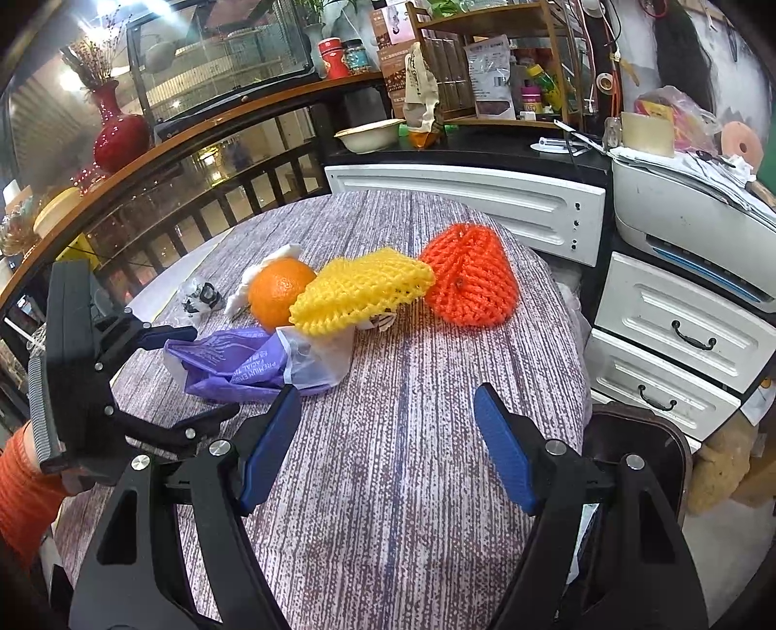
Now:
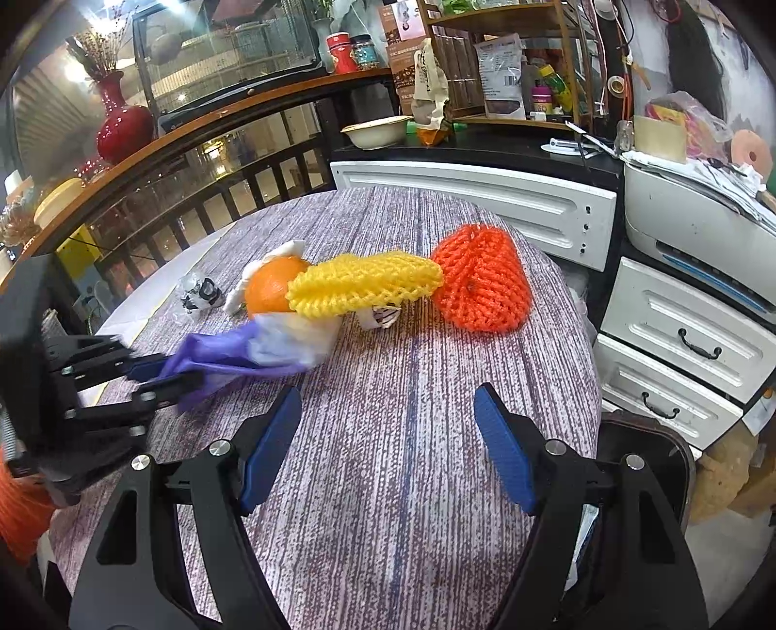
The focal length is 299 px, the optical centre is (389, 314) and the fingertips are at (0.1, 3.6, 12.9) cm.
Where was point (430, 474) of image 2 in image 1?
[421, 460]
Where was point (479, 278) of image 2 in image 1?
[467, 275]
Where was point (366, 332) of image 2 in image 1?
[361, 331]
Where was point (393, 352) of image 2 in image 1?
[385, 347]
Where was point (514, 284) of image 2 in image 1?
[501, 280]
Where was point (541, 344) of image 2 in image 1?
[527, 336]
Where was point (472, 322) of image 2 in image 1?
[460, 317]
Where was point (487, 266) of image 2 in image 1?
[474, 263]
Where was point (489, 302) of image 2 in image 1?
[476, 298]
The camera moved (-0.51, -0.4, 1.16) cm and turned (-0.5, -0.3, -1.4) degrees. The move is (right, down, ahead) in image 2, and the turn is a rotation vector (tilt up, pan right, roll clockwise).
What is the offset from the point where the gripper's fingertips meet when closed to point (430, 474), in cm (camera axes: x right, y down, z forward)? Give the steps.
In image 1: (421, 460)
Lens distortion: too large to triangulate
Depth ~ 14.1 cm
Right of the camera ~ 2.2 cm
Down from the camera ~ 8.5 cm
Offset = (right, down, depth) - fingertips = (2.2, 8.5, 14.1) - (0.1, 3.6, 12.9) = (2.1, 4.9, 1.2) cm
Would the fingertips close on that exact spot? no
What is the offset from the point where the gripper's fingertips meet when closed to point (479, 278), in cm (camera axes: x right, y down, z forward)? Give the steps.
In image 1: (467, 275)
Lens distortion: too large to triangulate
Depth ~ 19.9 cm
Right of the camera ~ 6.3 cm
Down from the camera ~ -2.5 cm
Offset = (right, down, depth) - fingertips = (6.3, -2.5, 19.9) - (0.1, 3.6, 12.9) = (6.2, -6.1, 7.0) cm
Would the fingertips close on that exact spot? no
